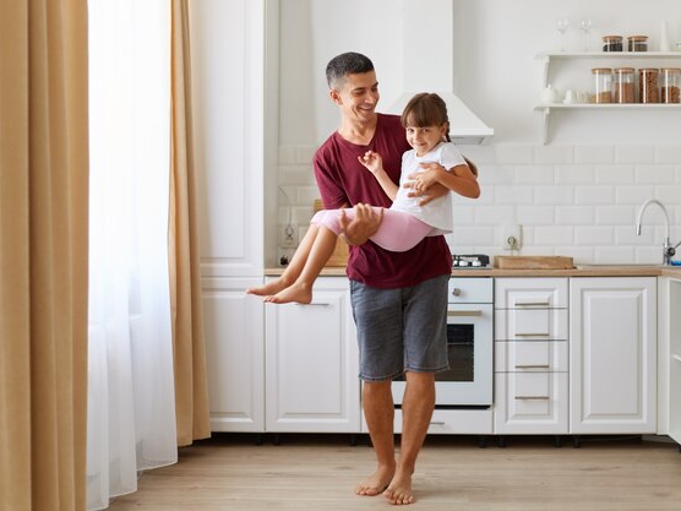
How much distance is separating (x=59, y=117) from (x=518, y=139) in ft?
9.56

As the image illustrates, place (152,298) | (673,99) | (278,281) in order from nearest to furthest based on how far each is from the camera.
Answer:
(278,281), (152,298), (673,99)

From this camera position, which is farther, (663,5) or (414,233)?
(663,5)

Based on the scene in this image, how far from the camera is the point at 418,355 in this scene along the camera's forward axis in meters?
3.24

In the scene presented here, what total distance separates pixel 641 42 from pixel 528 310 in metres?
1.61

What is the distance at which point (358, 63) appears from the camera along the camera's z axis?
2933mm

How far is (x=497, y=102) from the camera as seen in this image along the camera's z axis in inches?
183

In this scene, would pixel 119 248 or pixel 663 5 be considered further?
pixel 663 5

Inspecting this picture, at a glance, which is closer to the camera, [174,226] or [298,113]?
[174,226]

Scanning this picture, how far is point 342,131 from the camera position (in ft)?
10.5

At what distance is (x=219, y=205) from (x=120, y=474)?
141cm

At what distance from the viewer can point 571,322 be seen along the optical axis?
13.2 ft

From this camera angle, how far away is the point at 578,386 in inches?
159

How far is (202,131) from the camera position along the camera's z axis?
4.15m

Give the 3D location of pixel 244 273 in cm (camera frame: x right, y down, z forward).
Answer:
(-46, 9, 413)

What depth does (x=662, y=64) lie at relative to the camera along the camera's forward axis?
4599mm

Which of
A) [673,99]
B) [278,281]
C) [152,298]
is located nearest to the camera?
[278,281]

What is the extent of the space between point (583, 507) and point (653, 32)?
106 inches

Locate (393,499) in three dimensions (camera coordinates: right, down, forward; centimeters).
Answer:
(20, 90, 321)

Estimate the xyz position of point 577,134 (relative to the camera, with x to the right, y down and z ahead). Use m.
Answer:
(1.27, -0.65, 4.64)

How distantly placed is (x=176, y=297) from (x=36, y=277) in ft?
5.53

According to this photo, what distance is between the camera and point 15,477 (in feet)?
6.68

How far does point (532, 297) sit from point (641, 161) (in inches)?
45.4
